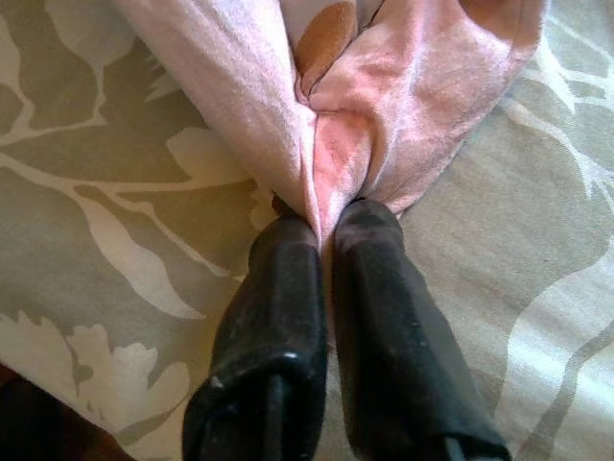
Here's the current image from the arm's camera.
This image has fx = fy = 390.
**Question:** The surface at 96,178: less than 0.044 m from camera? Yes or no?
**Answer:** no

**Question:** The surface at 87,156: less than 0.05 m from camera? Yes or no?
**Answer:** no

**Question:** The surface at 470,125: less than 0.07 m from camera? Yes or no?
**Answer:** no

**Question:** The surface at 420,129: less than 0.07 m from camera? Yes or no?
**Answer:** no

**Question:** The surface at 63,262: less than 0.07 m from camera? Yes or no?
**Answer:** no

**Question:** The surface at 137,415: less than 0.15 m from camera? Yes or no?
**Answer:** yes

